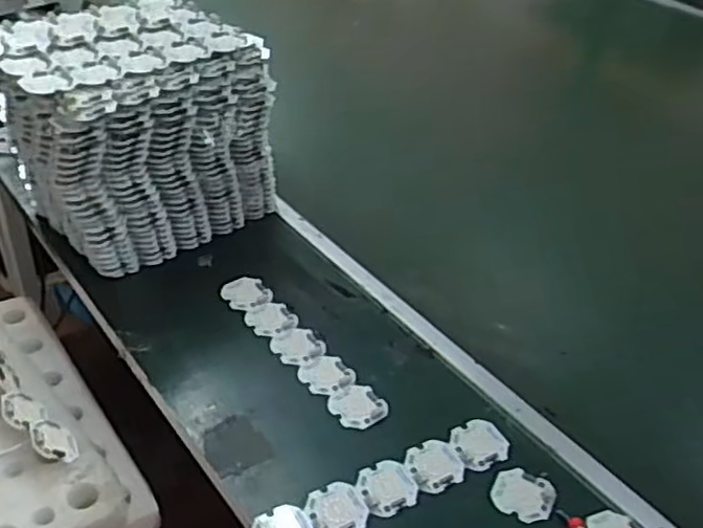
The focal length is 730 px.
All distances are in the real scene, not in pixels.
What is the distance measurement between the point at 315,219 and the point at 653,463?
130.5 cm

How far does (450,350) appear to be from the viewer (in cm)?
74.3

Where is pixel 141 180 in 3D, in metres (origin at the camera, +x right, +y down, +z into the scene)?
(-0.216, -0.086, 0.753)

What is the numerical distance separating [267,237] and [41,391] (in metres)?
0.30

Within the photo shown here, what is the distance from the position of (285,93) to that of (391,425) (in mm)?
1531

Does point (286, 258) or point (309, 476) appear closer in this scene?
point (309, 476)

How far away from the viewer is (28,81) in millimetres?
665

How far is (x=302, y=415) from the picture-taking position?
66.4 cm

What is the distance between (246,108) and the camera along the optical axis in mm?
777

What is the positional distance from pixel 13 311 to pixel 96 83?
0.35 metres

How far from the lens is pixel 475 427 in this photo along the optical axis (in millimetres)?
660

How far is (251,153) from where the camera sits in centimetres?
82.2

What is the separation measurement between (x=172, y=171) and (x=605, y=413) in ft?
1.85

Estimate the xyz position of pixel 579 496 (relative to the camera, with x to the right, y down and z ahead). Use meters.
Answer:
(0.192, 0.195, 0.616)

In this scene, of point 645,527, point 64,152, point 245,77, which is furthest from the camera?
point 245,77

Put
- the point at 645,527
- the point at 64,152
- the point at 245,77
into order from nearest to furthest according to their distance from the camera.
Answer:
the point at 645,527 < the point at 64,152 < the point at 245,77

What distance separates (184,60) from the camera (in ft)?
2.38

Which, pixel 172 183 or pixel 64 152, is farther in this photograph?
pixel 172 183

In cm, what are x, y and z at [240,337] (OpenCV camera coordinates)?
(-11.3, 7.5, 74.1)

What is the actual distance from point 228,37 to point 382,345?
1.191ft

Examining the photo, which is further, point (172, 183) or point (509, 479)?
point (172, 183)

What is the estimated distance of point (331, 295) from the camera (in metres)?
0.79

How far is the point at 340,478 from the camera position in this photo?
2.018 ft
